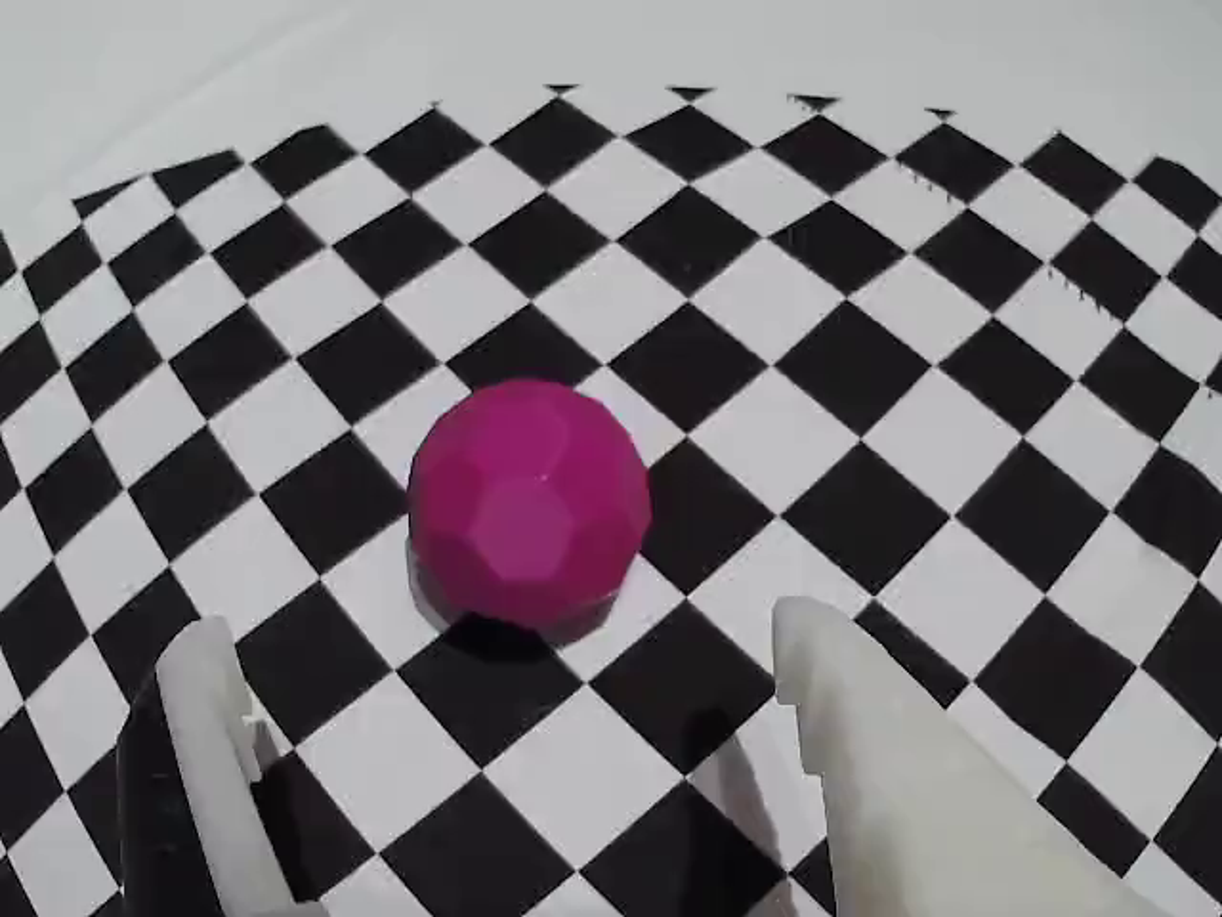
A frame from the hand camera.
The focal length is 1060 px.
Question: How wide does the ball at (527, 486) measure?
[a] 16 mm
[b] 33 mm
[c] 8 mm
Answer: [b] 33 mm

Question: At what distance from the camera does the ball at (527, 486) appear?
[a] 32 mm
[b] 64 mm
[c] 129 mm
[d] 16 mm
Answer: [c] 129 mm

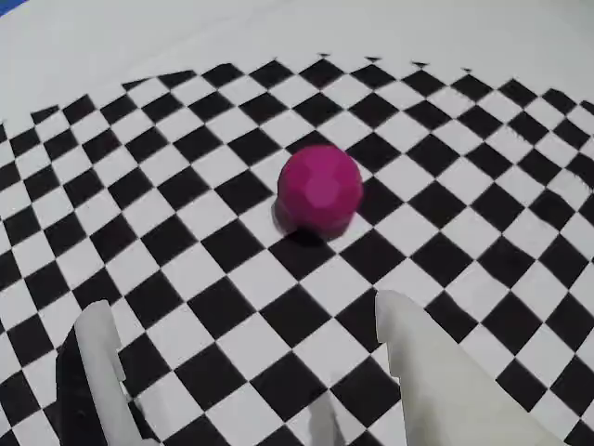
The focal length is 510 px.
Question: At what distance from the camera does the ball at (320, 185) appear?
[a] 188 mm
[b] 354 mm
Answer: [a] 188 mm

